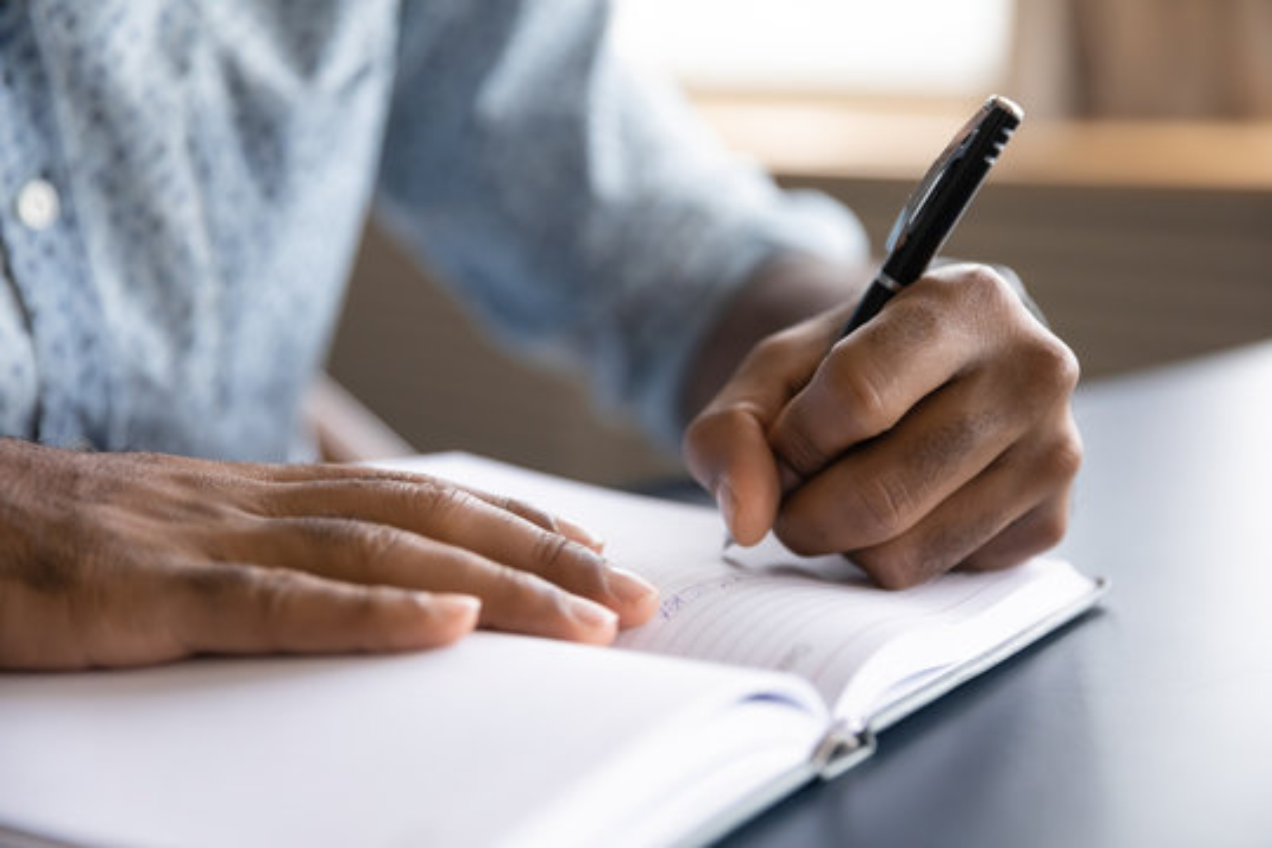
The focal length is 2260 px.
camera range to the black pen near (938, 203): 58.2 cm
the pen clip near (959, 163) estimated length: 4.9 cm
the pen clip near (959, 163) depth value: 57.5 cm
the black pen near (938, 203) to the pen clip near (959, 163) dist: 1.2 cm
